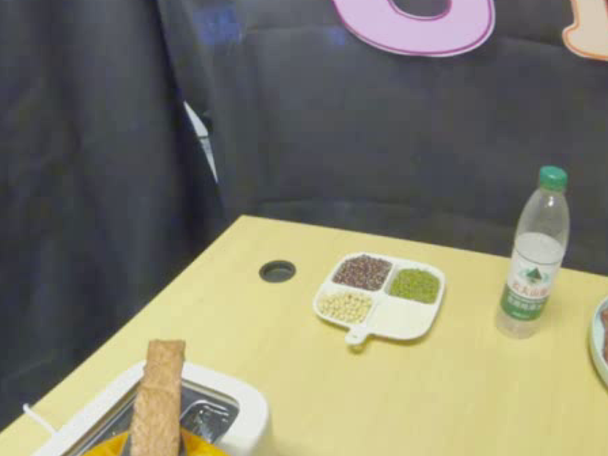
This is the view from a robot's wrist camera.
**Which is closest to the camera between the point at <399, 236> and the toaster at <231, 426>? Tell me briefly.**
The toaster at <231, 426> is closer.

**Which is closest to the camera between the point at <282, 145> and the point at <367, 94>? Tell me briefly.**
The point at <367, 94> is closer.

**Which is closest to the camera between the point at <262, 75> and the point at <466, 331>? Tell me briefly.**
The point at <466, 331> is closer.

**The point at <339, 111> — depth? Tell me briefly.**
Its depth is about 73.2 cm.

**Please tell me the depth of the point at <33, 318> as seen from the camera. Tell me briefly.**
64.6 cm or so.

